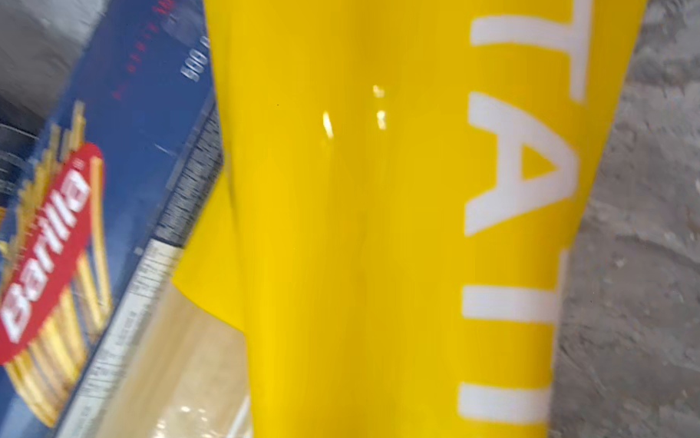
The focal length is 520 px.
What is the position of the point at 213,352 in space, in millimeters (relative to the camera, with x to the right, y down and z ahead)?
(-46, 43, 179)

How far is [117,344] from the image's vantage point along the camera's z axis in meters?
0.195

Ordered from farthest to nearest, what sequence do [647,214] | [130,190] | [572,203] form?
1. [130,190]
2. [647,214]
3. [572,203]

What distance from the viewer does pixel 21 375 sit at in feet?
0.620

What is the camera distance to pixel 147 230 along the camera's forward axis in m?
0.191

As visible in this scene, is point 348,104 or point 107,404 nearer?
point 348,104

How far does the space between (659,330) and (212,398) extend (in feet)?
0.487

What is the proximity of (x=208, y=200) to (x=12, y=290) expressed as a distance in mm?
79

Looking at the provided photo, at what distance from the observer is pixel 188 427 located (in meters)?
0.177

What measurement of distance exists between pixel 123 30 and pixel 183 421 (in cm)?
13.7

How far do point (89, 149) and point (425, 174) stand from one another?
17.0 cm

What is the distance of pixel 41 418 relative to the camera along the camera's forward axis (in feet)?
0.620

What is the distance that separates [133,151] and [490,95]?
0.525 feet

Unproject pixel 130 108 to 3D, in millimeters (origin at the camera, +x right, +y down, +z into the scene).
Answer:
(-79, -37, 193)

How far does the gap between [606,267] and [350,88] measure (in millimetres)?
135

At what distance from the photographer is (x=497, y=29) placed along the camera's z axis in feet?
0.202

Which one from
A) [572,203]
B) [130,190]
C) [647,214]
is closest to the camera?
[572,203]

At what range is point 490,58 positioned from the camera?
0.062 m

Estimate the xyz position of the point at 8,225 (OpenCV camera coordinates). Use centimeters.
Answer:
(-13.4, 0.3, 21.2)

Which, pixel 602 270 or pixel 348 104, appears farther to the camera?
pixel 602 270

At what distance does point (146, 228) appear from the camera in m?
0.191

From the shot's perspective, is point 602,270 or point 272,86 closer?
point 272,86

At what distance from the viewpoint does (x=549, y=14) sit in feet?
0.202
